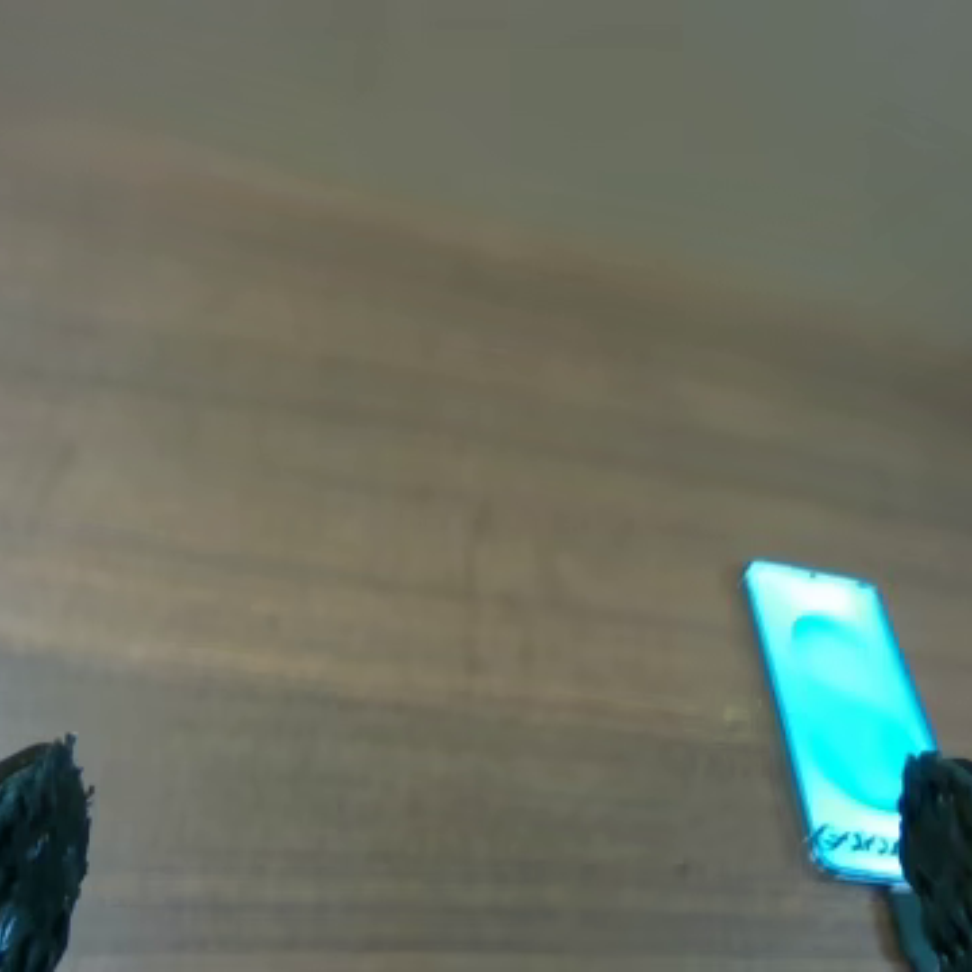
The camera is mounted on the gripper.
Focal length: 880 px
Distance from the fingertips to the phone at (854, 724): 31 centimetres.
